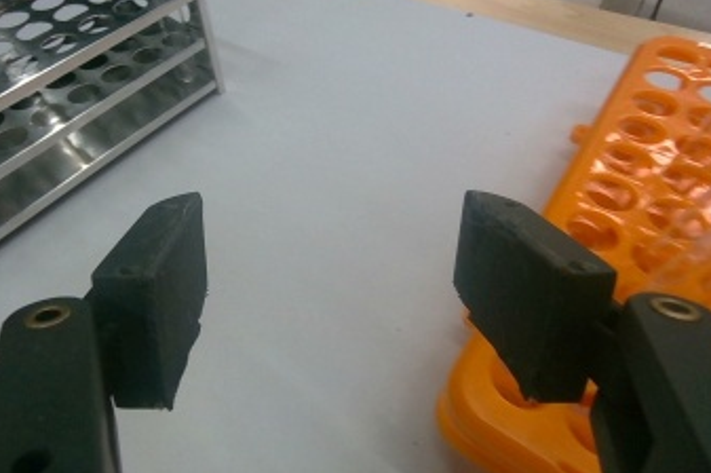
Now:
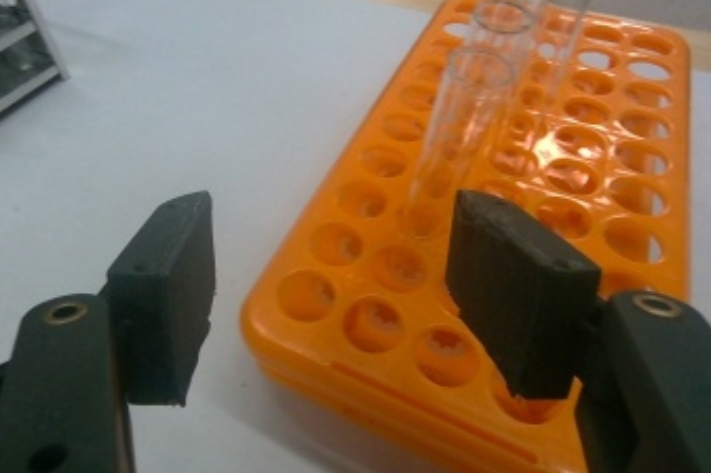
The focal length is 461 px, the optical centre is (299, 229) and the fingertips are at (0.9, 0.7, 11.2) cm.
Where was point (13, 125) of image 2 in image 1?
[174, 137]
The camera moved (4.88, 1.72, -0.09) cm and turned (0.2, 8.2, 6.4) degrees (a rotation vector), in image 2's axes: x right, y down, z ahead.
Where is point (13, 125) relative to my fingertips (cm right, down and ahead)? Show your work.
In image 1: (174, 137)
Lens distortion: small
Without the rotation = (174, 137) rotated by (-0.2, -8.2, -6.4) degrees = (90, 153)
Disparity in x = 90 - 13 = 77 px
Pixels from centre = 90 - 299 = -209 px
Depth = (focal length * move right - pixels from centre * move ahead) / disparity = (461 * 4.88 - (-209) * (-0.09)) / 77 = (2249.68 - 18.81) / 77 = 2230.87 / 77 = 29.0 cm
Right of the camera ~ -18.2 cm
Down from the camera ~ -6.6 cm
Offset = (right, down, depth) - fingertips = (-18.2, -6.6, 29.0) - (0.9, 0.7, 11.2) = (-19.1, -7.3, 17.8) cm
Between the fingers? no
